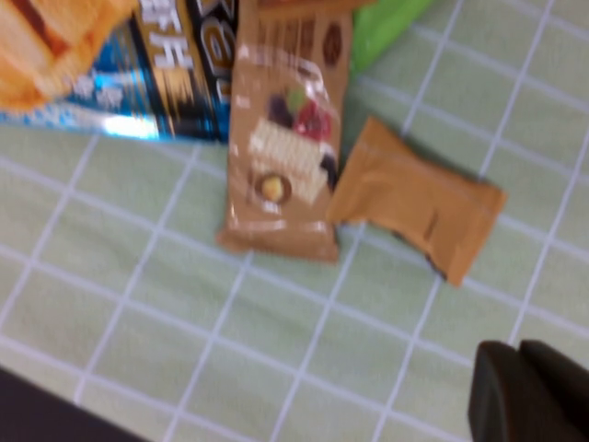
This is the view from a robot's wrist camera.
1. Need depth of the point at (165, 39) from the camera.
Around 252 mm.
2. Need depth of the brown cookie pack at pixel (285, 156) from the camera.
Around 262 mm.
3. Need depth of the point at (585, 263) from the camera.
Around 296 mm.
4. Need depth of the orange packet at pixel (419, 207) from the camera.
Around 266 mm.
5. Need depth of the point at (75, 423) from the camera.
Around 257 mm.
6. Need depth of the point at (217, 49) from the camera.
Around 263 mm.
